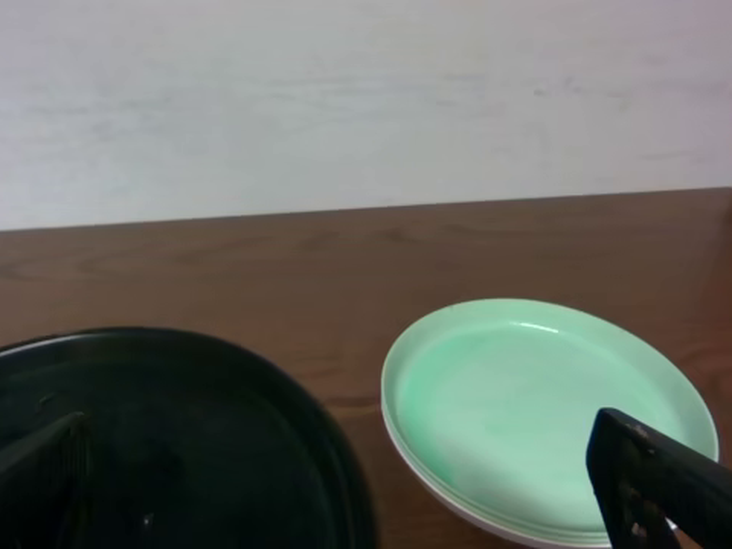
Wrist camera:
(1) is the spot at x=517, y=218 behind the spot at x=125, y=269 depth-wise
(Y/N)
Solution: Y.
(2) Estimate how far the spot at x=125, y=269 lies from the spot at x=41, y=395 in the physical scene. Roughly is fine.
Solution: Approximately 18 cm.
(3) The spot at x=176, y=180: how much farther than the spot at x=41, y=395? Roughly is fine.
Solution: Estimated 24 cm.
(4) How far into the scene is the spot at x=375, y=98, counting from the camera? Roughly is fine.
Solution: It's about 54 cm away.
